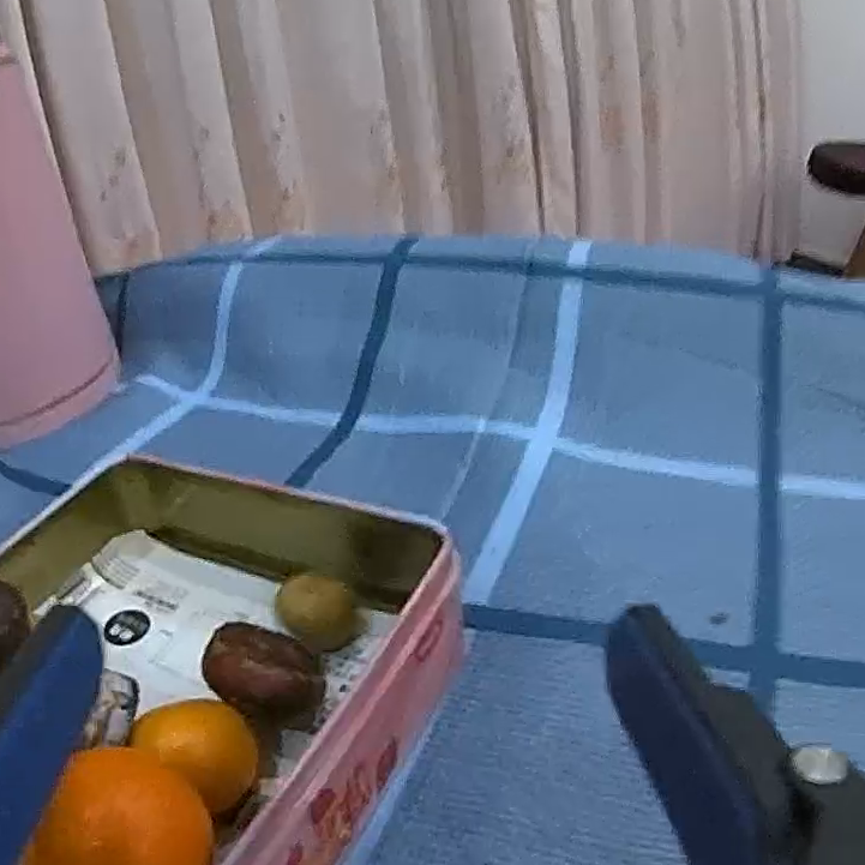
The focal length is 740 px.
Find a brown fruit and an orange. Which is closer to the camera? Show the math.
Brown fruit: pixel (253, 667), depth ~ 20.3 cm
Orange: pixel (120, 846), depth ~ 12.1 cm
Comparison: 12.1 < 20.3
Answer: orange
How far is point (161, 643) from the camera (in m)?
0.253
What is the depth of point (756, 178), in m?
1.927
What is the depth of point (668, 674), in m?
0.090
